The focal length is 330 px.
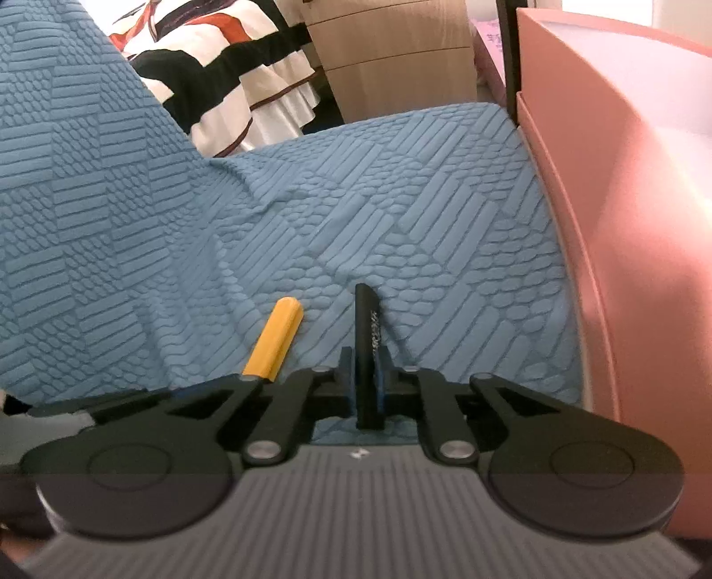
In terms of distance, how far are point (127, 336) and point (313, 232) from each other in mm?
206

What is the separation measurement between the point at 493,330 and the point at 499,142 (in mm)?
172

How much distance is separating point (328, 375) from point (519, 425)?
0.060 meters

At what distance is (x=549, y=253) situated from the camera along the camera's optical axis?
0.613ft

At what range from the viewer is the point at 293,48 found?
67.2cm

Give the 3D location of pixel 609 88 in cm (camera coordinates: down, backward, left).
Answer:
(-8.1, -9.7, -10.9)

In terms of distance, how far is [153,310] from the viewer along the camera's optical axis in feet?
0.874

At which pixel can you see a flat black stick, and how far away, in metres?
(366, 321), 0.169 metres

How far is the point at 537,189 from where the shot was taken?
21.5cm

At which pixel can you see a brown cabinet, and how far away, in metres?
[392,53], 0.714 metres

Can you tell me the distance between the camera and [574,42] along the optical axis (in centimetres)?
18.4

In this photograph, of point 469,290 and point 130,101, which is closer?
point 469,290

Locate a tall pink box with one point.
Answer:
(645, 222)

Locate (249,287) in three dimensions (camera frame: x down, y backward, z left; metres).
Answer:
(0.011, -0.253, 0.088)

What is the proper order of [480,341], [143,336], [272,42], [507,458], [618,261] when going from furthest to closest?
[272,42], [143,336], [480,341], [618,261], [507,458]

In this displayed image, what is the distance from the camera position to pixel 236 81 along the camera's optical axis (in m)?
0.504

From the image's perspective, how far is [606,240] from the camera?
0.421 ft

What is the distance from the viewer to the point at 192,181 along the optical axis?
0.362m

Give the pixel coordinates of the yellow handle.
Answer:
[276, 338]

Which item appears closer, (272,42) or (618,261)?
(618,261)

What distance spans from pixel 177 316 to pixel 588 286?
1.035ft
